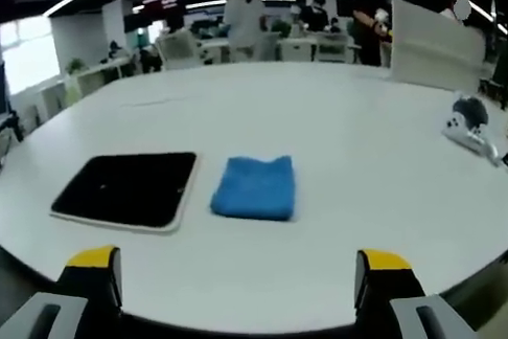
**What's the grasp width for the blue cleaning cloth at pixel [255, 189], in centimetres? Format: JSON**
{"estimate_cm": 9.2}

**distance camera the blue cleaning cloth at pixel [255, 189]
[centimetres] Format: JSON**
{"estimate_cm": 26.4}

